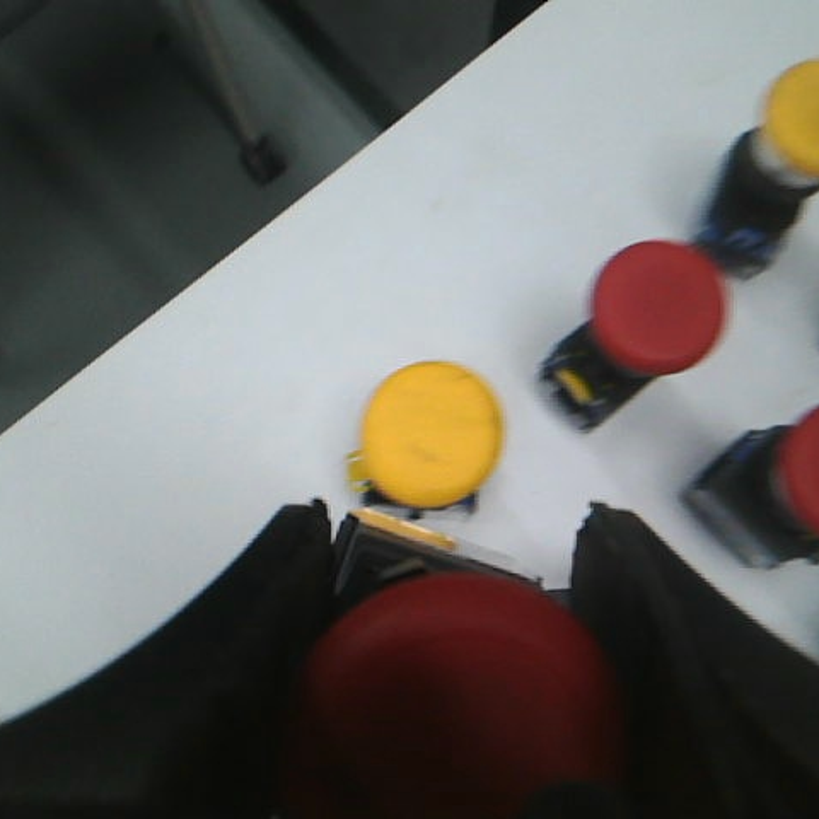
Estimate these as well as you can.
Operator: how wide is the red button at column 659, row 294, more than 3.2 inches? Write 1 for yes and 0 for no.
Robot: 0
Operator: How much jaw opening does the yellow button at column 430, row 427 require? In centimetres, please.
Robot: About 3.6 centimetres.
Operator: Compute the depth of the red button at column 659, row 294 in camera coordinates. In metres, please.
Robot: The red button at column 659, row 294 sits about 0.226 metres away.
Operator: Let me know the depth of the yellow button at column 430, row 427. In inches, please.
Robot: It's about 8.4 inches away.
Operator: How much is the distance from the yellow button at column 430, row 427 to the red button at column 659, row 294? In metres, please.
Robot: 0.072 metres or so.
